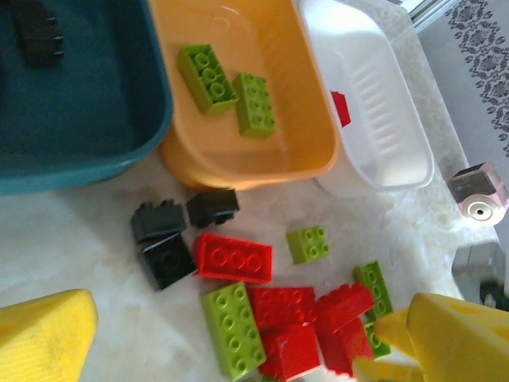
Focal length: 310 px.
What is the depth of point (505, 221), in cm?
59.9
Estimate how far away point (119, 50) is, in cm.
26.2
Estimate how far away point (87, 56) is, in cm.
25.5
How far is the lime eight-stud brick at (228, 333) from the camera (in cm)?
24.0
